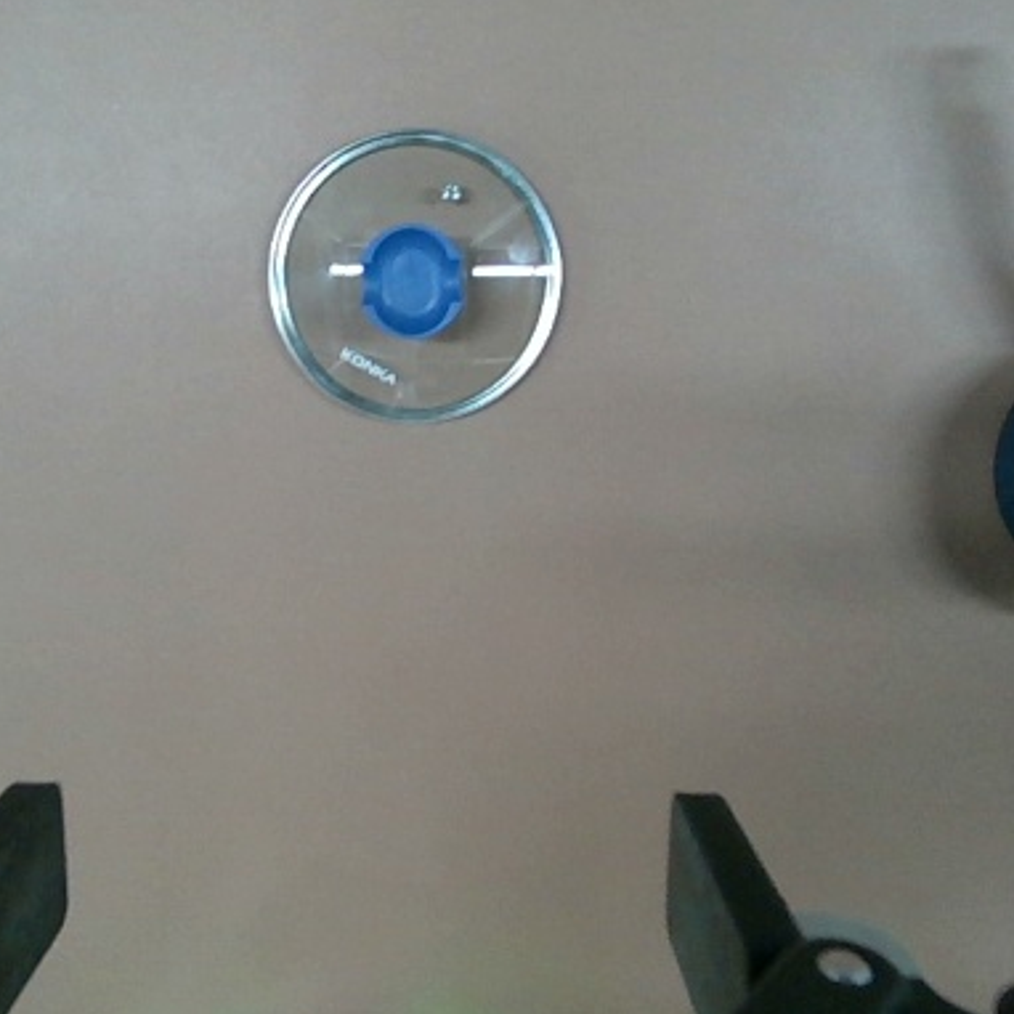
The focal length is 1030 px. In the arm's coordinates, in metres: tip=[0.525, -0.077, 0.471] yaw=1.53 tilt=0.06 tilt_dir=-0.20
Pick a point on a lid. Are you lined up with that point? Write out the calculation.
Lid: pixel (415, 250)
Going straight down, the gripper lands at: (424, 450)
Error right in the picture ≈ -0.002 m
Error up in the picture ≈ 0.118 m
Picture right, in the arm's axes = (cos(yaw), sin(yaw)) = (cos(1.53), sin(1.53)) = (0.041, 0.999)
Picture up, in the arm's axes = (-sin(yaw), cos(yaw)) = (-0.999, 0.041)
Move = error right × picture right + error up × picture up = -0.002 × (0.041, 0.999) + 0.118 × (-0.999, 0.041) = (-0.118, 0.003) m
Target = tip + move = (0.525, -0.077) + (-0.118, 0.003) = (0.407, -0.074) m
Distance to move = √((-0.118)² + 0.003²) = 0.118 m
Lined up (within 0.02 m)? 0.118 ≥ 0.02, so no
